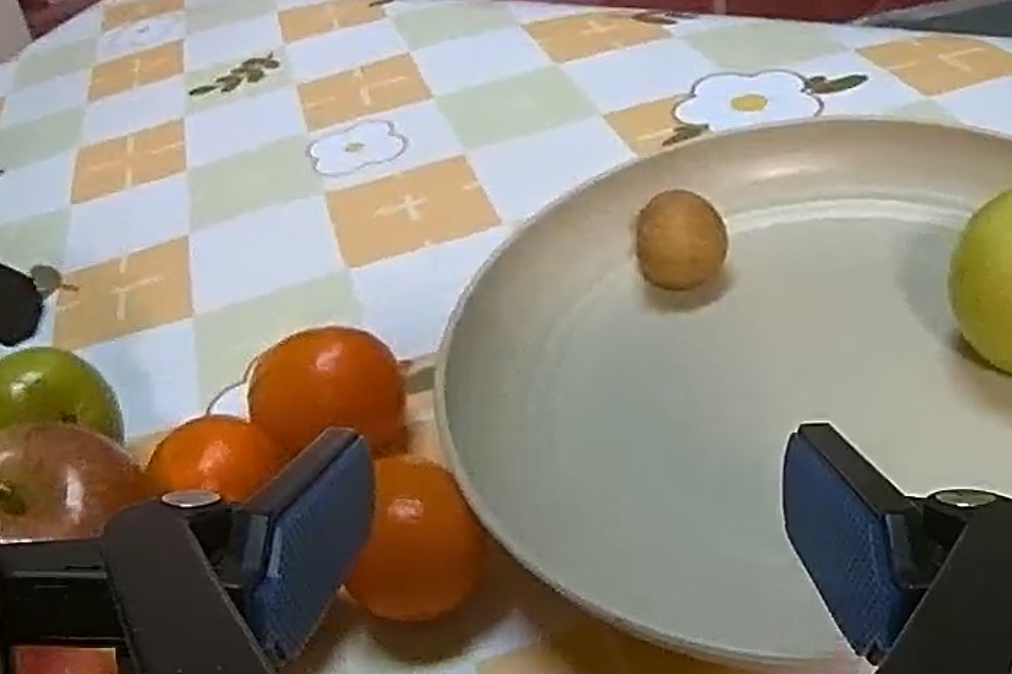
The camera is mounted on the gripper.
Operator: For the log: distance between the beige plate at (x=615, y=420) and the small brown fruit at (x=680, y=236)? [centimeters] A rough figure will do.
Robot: 6 centimeters
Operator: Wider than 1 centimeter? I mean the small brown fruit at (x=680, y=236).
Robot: yes
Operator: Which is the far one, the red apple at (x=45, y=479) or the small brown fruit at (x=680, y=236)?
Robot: the small brown fruit
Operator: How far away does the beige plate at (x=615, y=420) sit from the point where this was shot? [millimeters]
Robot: 273 millimeters
